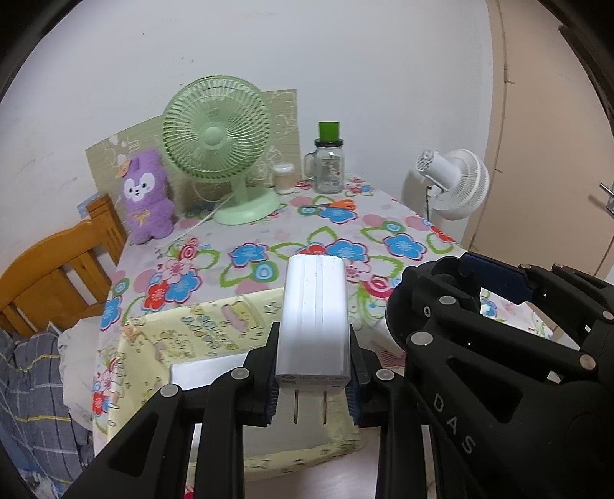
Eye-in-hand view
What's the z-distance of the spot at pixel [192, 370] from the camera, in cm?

approximately 24.2 centimeters

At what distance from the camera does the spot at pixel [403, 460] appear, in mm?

approximately 40 millimeters

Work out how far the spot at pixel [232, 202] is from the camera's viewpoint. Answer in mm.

approximately 539 millimeters

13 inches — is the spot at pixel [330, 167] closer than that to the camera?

nope

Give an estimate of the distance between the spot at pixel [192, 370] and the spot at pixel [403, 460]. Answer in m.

approximately 0.272 meters

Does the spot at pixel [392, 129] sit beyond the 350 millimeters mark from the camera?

yep

